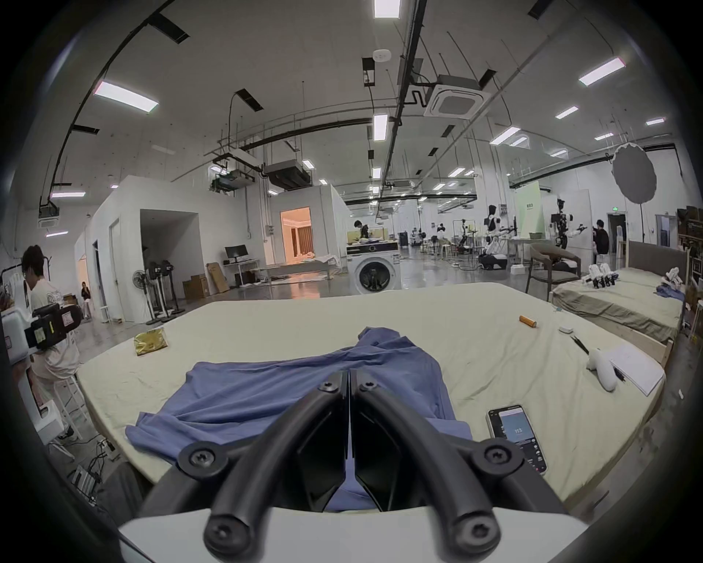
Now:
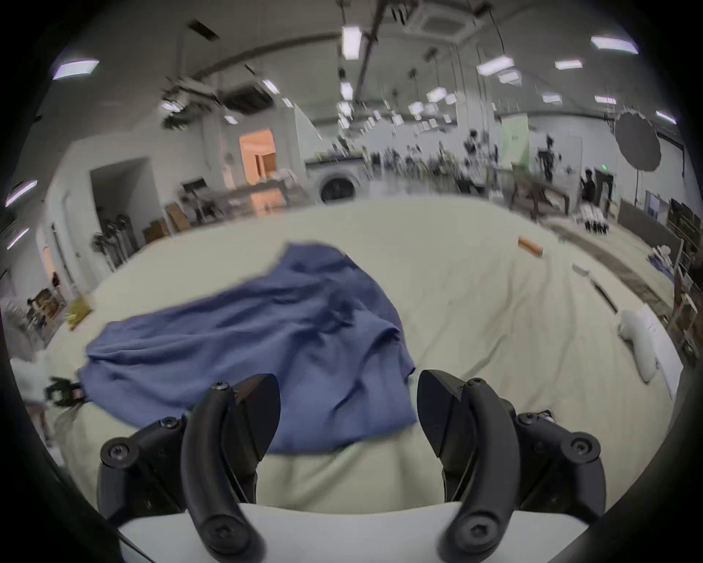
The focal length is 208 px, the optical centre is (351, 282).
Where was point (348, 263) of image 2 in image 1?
[407, 341]
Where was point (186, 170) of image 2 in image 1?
[229, 235]
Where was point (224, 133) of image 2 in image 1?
[266, 205]
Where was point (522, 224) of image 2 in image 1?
[529, 301]
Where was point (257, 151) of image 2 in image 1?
[294, 225]
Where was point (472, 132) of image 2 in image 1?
[491, 208]
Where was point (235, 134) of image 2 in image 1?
[276, 208]
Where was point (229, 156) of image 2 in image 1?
[270, 228]
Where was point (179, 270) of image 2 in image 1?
[263, 334]
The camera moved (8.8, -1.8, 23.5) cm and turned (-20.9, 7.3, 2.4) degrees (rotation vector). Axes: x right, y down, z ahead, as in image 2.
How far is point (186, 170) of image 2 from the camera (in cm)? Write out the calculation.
In image 1: (229, 235)
Lens distortion: too large to triangulate
Estimated depth ≈ 424.4 cm
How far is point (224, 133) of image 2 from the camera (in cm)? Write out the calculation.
In image 1: (266, 205)
Lens distortion: too large to triangulate
Estimated depth ≈ 476.0 cm
